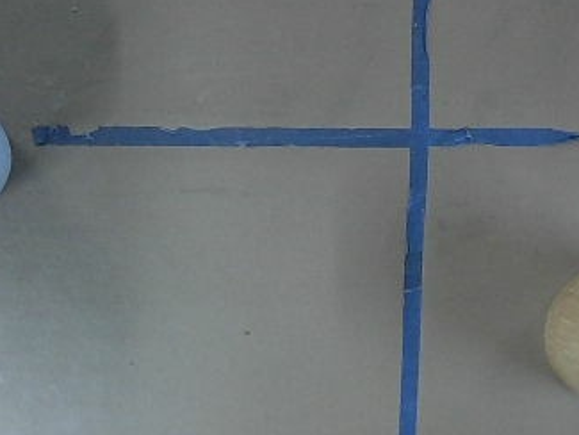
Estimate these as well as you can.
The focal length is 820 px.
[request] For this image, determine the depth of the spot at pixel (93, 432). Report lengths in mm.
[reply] 464
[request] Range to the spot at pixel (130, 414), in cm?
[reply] 46.3
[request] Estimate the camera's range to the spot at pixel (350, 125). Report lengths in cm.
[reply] 45.1
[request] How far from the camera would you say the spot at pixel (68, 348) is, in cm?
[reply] 45.9
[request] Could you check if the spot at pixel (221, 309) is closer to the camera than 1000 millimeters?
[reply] Yes.
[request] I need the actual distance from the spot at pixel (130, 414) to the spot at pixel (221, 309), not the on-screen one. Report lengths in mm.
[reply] 81
